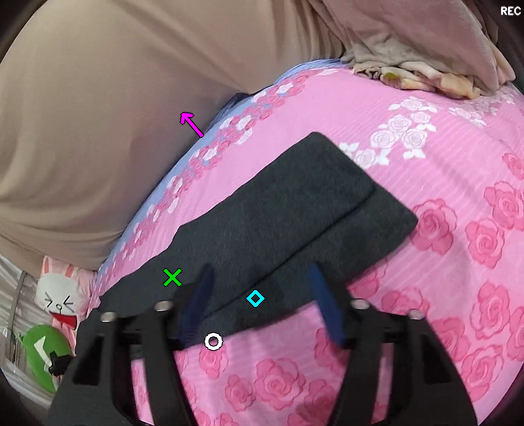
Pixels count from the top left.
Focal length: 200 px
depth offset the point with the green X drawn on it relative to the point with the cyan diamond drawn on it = 86mm
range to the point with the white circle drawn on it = 151mm
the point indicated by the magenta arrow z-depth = 418mm
